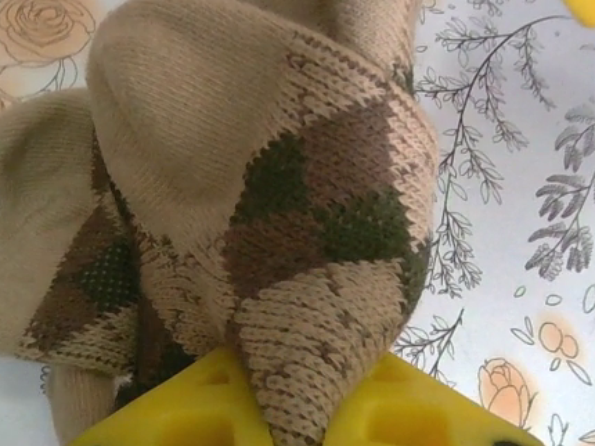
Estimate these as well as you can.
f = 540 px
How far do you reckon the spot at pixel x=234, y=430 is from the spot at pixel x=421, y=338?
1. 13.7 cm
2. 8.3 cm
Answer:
2. 8.3 cm
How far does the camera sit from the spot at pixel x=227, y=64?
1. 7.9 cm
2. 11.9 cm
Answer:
1. 7.9 cm
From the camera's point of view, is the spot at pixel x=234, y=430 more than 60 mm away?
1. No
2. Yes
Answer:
2. Yes
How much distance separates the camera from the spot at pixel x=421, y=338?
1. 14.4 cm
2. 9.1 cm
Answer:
1. 14.4 cm
